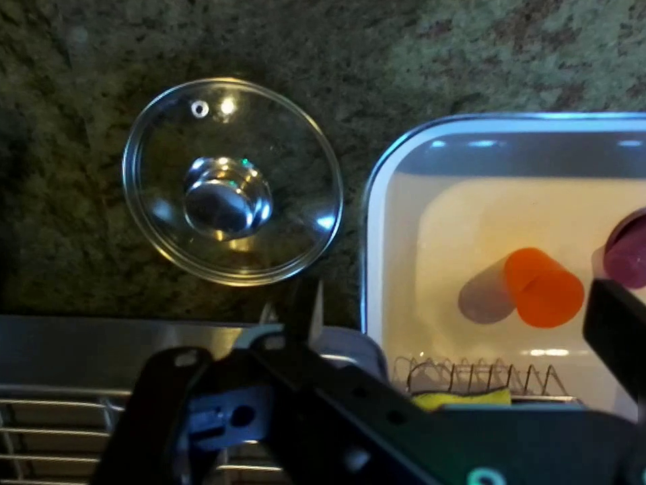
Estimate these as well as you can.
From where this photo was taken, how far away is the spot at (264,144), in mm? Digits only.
344
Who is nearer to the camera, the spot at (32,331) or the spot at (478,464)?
spot at (478,464)
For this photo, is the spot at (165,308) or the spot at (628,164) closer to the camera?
spot at (165,308)
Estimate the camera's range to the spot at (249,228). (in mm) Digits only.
329
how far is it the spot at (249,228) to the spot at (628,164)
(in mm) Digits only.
458
